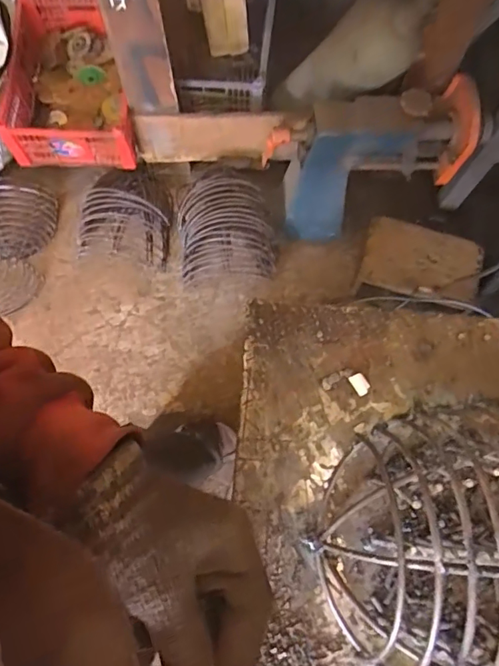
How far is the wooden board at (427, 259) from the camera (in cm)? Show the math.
Edges: (364, 244), (479, 273)
Actual size ≈ 30.9 cm
Size in the image = √((479 - 364)² + (273 - 244)²) = 119 px
Focal length ≈ 490 px
Distance from the camera = focal length × actual size / size in the image = 490 × 30.9 / 119 = 127.2 cm
